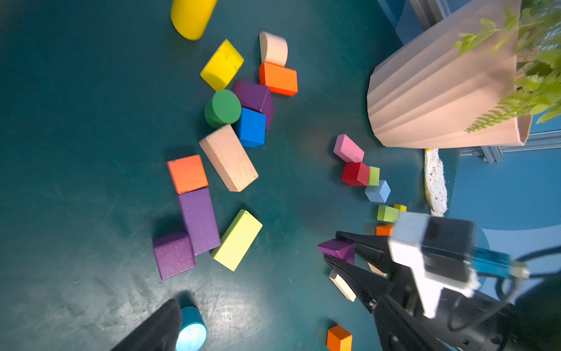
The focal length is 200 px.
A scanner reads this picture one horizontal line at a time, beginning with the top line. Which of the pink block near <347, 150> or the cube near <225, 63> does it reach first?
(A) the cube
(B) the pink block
(A)
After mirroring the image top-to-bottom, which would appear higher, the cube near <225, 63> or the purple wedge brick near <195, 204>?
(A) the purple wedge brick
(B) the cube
(A)
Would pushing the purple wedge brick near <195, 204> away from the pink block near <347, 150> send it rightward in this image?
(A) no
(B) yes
(A)
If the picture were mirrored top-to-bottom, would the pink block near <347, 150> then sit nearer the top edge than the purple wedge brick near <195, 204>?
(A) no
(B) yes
(A)
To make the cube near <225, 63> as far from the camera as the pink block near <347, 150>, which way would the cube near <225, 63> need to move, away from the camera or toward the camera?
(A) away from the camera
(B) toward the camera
(A)
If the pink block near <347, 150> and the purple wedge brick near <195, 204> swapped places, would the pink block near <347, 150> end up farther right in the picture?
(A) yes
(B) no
(B)
